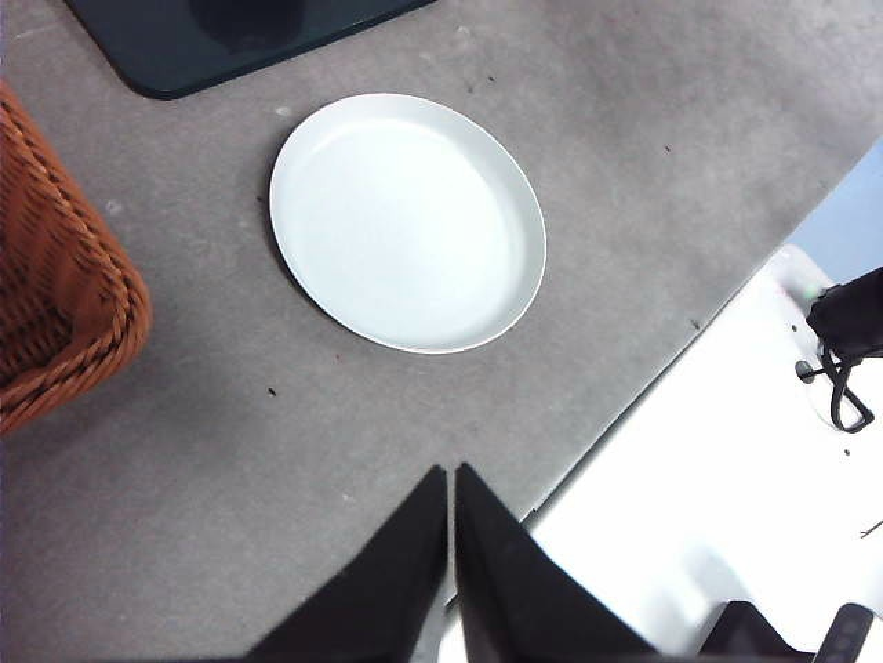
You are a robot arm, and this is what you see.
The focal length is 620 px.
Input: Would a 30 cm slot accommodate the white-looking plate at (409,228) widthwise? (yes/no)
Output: Yes.
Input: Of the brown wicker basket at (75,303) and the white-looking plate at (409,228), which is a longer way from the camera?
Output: The white-looking plate.
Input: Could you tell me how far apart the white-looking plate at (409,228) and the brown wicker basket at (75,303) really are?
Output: Approximately 7.9 in.
